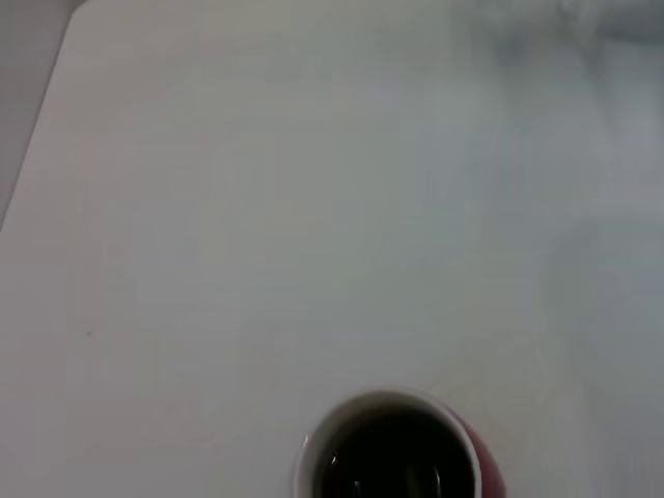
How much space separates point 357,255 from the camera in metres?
0.423

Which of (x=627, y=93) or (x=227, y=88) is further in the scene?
(x=227, y=88)

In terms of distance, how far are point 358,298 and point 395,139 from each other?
129 mm

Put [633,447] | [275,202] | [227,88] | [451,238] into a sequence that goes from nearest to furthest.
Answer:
[633,447], [451,238], [275,202], [227,88]

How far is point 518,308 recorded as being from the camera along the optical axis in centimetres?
37.3

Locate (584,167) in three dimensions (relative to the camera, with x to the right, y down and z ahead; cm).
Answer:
(16.5, -5.4, 40.6)

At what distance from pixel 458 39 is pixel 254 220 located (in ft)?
0.698

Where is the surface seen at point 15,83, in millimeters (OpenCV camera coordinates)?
(-281, -153, 579)

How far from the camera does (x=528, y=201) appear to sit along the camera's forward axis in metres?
0.406

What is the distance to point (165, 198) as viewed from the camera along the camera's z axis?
502 millimetres

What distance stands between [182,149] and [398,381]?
0.275 meters

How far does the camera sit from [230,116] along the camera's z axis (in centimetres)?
52.7

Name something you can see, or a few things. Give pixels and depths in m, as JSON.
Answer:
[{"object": "cup", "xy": [393, 447], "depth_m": 0.317}]

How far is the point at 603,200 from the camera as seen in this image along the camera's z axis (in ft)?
1.284

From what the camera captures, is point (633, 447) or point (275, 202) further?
point (275, 202)

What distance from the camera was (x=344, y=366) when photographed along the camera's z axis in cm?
38.6

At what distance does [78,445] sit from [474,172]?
0.318 meters

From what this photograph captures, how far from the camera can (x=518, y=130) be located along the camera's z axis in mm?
436
